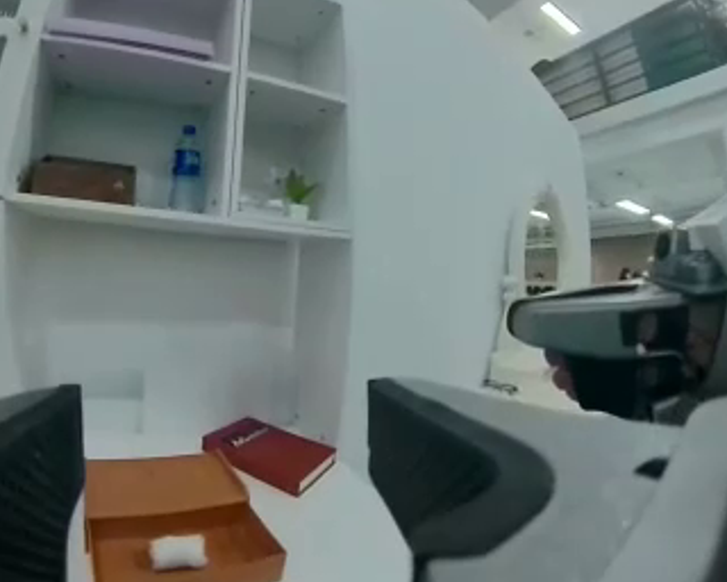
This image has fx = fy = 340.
From the lens, the box at (162, 499) is about forty-three centimetres away.
Pixel (323, 489) lies at roughly sixty-eight centimetres from the camera.
Checking pixel (398, 314) against pixel (141, 442), the one with less depth is pixel (141, 442).
The estimated depth of pixel (303, 335) from the camera is ninety-three centimetres.
Seen from the camera, pixel (271, 348) lies at a depth of ninety-six centimetres.
From the lens, pixel (119, 46) is about forty-two centimetres away.
